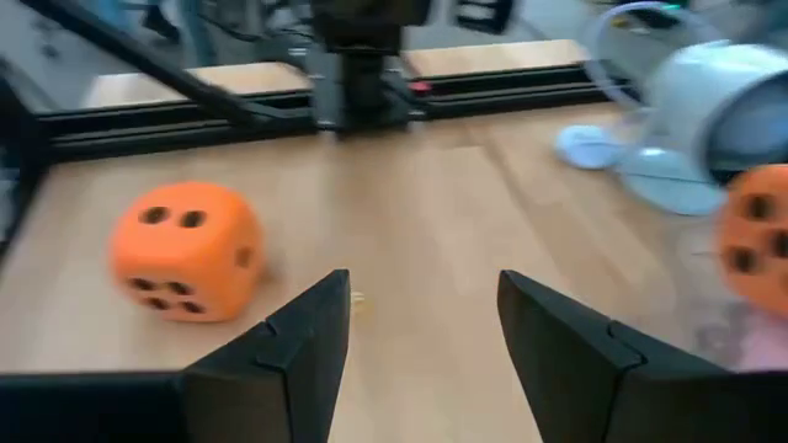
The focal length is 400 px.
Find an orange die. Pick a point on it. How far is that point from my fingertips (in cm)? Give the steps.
Where the fingertips would meet: pixel (430, 288), depth ~ 10.9 cm
Orange die: pixel (187, 238), depth ~ 26.5 cm
Forward = object depth - fingertip depth = 26.5 - 10.9 = 15.6 cm
Right of the fingertips ~ -14.6 cm
Down from the fingertips ~ -0.6 cm
Total distance = sqrt(forward**2 + right**2 + down**2) = sqrt(15.6**2 + (-14.6)**2 + (-0.6)**2) = 21.4 cm
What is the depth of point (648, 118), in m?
0.394
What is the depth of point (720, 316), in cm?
33.2
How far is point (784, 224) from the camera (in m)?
0.214
